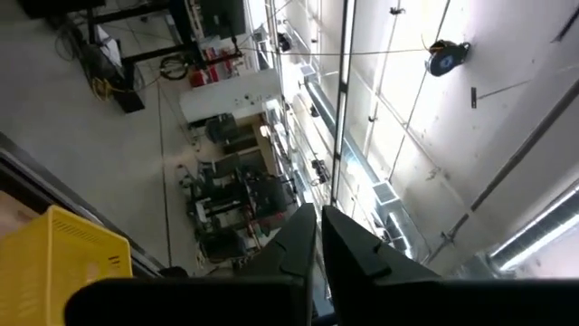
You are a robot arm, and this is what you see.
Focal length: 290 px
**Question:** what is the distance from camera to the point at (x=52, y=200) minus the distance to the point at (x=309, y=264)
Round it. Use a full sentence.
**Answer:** Taking the point at (x=309, y=264) as the reference, the point at (x=52, y=200) is farther away by 12 in.

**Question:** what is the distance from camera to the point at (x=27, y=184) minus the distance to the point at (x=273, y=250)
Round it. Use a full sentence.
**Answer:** Taking the point at (x=273, y=250) as the reference, the point at (x=27, y=184) is farther away by 11 in.

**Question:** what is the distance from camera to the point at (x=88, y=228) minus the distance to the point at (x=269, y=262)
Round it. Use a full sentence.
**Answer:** Taking the point at (x=269, y=262) as the reference, the point at (x=88, y=228) is farther away by 12 in.

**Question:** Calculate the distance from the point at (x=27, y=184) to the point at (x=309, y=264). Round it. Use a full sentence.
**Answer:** The straight-line distance between the point at (x=27, y=184) and the point at (x=309, y=264) is 17 in.

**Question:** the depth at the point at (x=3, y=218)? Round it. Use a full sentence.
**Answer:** Along the camera's viewing axis, the point at (x=3, y=218) is 12 in out.

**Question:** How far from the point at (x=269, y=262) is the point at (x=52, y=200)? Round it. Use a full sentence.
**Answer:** Going straight from the point at (x=52, y=200) to the point at (x=269, y=262) covers 17 in.

